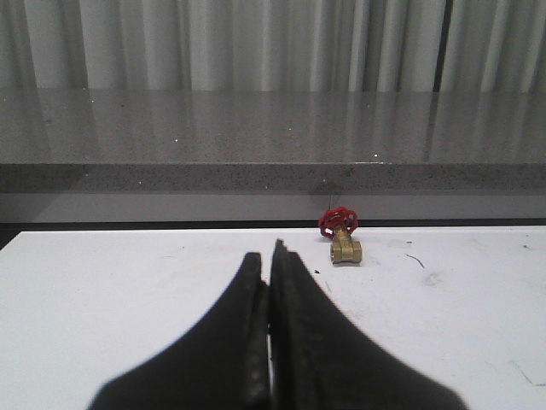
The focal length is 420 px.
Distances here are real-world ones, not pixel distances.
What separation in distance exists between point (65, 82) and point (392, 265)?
3.099ft

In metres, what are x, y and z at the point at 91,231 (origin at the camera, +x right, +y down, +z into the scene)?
(-0.247, 0.061, 0.572)

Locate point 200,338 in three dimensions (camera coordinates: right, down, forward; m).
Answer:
(-0.013, 0.027, 0.075)

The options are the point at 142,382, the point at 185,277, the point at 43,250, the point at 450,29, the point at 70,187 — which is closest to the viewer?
the point at 142,382

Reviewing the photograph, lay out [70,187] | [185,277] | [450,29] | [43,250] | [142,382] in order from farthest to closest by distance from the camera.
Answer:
[450,29] > [70,187] > [43,250] > [185,277] > [142,382]

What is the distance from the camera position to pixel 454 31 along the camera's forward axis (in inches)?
40.03

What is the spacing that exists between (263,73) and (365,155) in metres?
0.516

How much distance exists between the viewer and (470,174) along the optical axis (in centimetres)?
56.4

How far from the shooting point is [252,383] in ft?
0.210

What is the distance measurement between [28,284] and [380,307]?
0.372 meters

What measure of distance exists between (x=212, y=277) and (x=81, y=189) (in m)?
0.229

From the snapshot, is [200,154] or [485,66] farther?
[485,66]

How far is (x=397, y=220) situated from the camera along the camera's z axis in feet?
1.974

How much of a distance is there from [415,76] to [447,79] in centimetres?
8.3

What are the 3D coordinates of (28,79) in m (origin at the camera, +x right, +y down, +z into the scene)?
(-0.616, -0.269, 1.060)

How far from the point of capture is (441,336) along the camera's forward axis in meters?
0.384

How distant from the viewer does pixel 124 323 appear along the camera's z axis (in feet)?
1.303

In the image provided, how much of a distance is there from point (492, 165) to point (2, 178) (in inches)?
25.35

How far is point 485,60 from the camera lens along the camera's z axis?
1.039 metres

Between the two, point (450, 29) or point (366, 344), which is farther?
point (450, 29)

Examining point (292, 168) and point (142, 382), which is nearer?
point (142, 382)

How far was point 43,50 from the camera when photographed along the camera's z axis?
40.35 inches

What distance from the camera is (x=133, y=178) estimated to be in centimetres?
55.7
